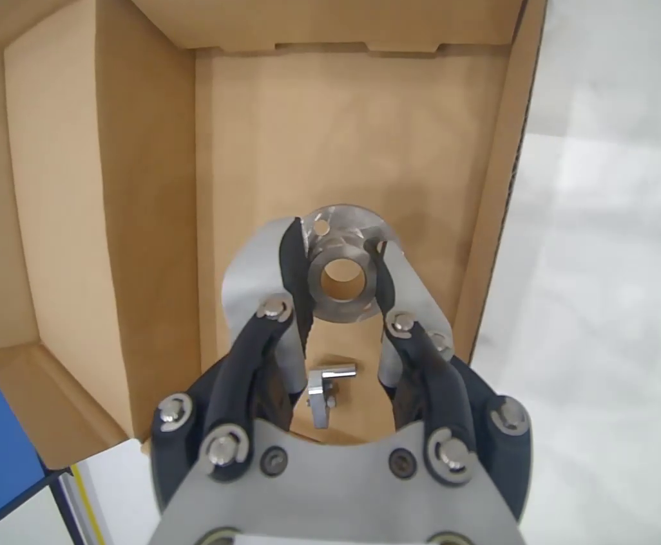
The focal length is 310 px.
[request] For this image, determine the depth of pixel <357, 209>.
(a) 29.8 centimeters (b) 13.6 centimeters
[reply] b
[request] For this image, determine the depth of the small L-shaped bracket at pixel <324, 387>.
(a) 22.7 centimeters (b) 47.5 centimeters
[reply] a
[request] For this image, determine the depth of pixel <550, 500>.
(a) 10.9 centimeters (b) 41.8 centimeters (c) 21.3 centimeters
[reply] c
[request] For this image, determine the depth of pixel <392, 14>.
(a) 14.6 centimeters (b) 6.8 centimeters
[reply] a
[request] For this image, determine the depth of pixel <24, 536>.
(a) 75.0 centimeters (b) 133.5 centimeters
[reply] b
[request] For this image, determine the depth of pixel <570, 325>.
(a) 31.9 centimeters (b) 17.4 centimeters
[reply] b
